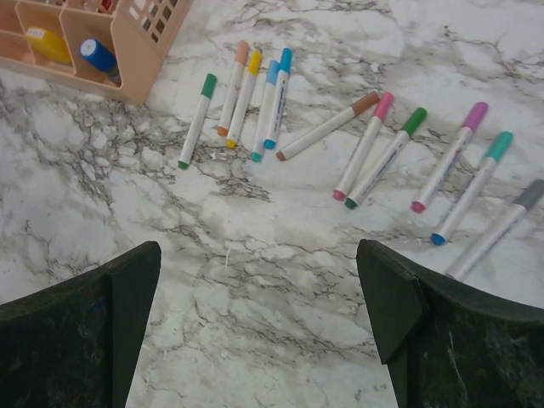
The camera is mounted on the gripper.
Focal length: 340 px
Suppose you trimmed away the right half of the picture. Would most of the white pen at [501, 144] remain?
no

Tap the white pen at [501, 144] on its side farthest from the pink-capped pen at [358, 159]. Does it scoot right or left as the camera sees it?
left

